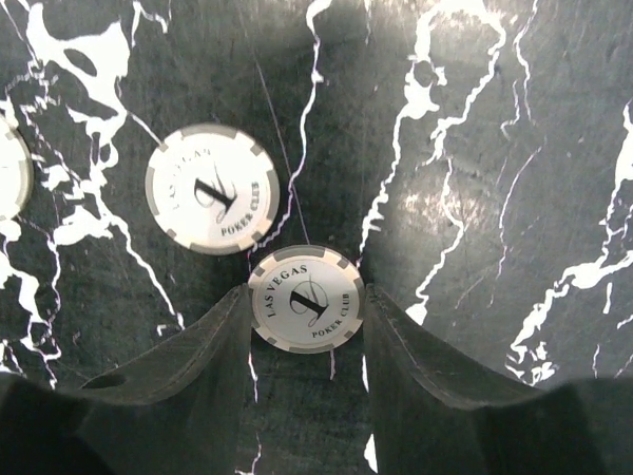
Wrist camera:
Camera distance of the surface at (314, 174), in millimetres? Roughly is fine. around 136 millimetres
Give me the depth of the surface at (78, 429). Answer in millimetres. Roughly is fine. around 41 millimetres
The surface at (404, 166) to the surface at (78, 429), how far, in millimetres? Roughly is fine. around 112 millimetres
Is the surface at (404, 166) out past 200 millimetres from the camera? no
